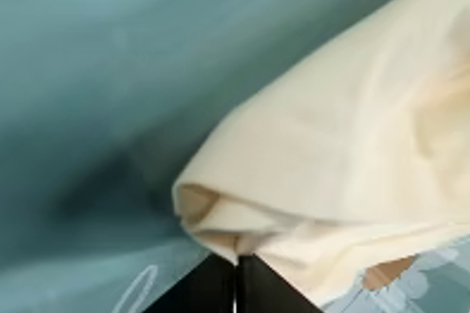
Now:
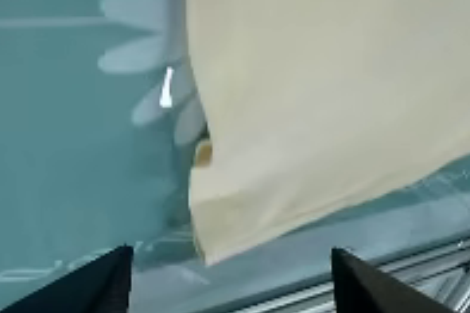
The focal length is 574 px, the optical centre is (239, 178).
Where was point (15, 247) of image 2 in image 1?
out of view
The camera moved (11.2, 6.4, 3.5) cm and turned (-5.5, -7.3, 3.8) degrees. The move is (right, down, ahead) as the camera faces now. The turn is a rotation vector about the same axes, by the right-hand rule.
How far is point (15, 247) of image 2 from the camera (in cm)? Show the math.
In image 1: out of view, so can't triangulate
Depth by eye ~ 21.9 cm
